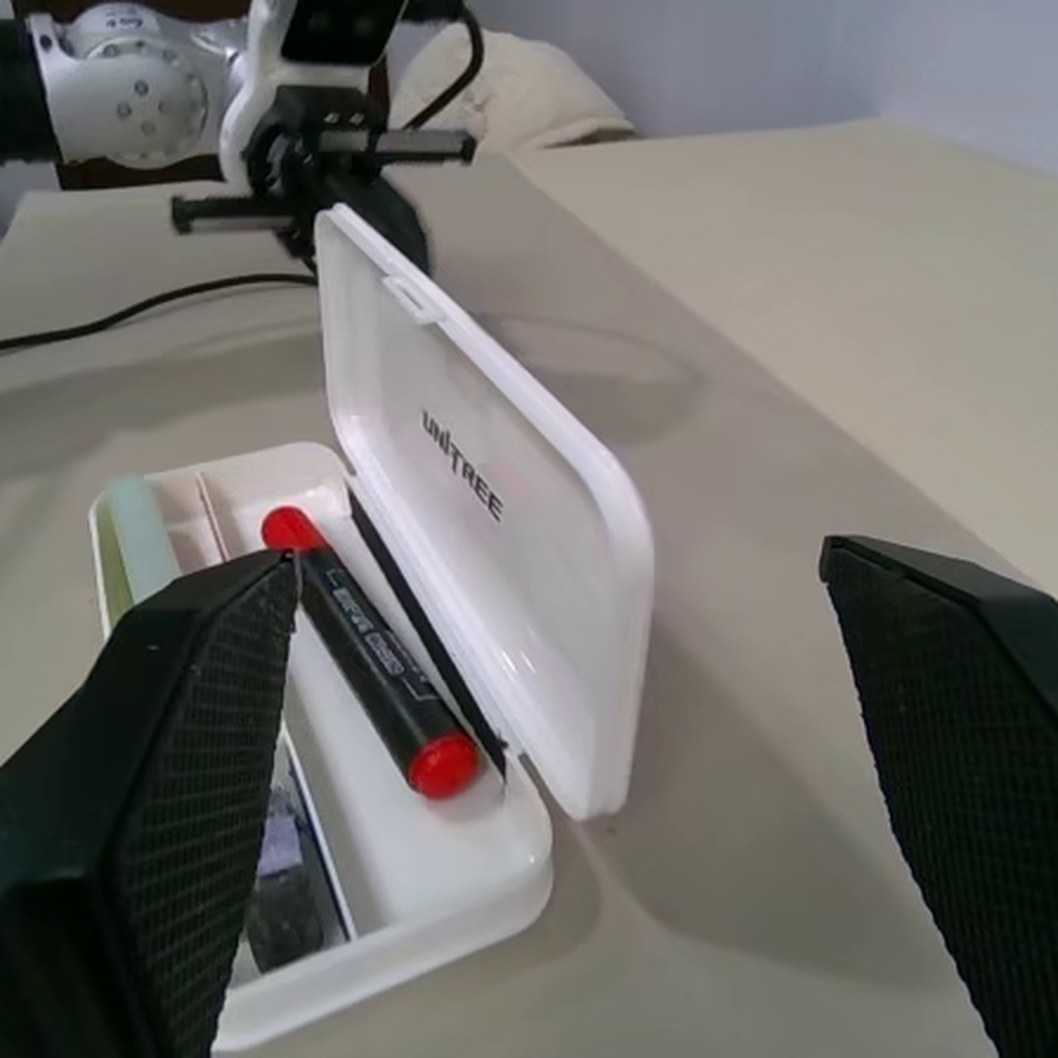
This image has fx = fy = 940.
Prompt: Looking at the red marker, how wide is it?
Response: The true width of the red marker is 0.6 inches.

Prompt: How far is the red marker at <433, 749> to the hinged lid at <511, 520>?
Response: The 3D distance between the red marker at <433, 749> and the hinged lid at <511, 520> comes to 2.3 inches.

Prompt: What distance is the hinged lid from the camera at?
Response: The hinged lid appears at a camera distance of 8.5 inches.

